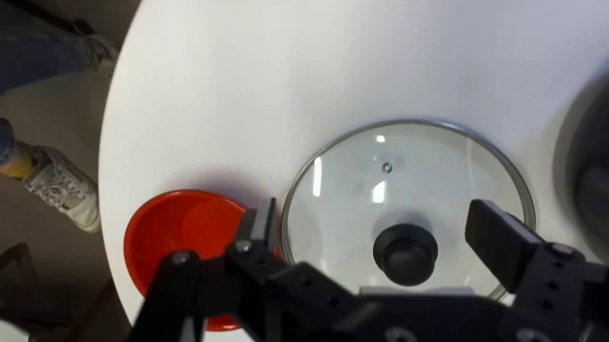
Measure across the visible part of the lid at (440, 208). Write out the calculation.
Actual span ≈ 24.6 cm
Opposite edges: (286, 201), (534, 213)
Span in the image = √((534 − 286)² + (213 − 201)²) = 248 px
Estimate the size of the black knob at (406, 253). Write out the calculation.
Actual span ≈ 5.6 cm
Opposite edges: (385, 274), (428, 232)
Span in the image = √((428 − 385)² + (274 − 232)²) = 60 px
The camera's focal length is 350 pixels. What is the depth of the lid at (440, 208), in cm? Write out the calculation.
Distance from the camera = focal length × actual span ÷ span in the image = 350 × 24.6 ÷ 248 = 34.7 cm
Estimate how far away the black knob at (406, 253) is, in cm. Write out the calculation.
Distance from the camera = focal length × actual span ÷ span in the image = 350 × 5.6 ÷ 60 = 32.7 cm
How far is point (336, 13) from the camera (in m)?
0.303
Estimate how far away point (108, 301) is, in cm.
142.0
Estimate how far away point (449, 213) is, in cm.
35.4
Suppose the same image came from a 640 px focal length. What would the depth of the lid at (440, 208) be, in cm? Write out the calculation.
Distance from the camera = focal length × actual span ÷ span in the image = 640 × 24.6 ÷ 248 = 63.5 cm
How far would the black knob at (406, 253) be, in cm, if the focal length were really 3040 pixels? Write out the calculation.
Distance from the camera = focal length × actual span ÷ span in the image = 3040 × 5.6 ÷ 60 = 283.7 cm
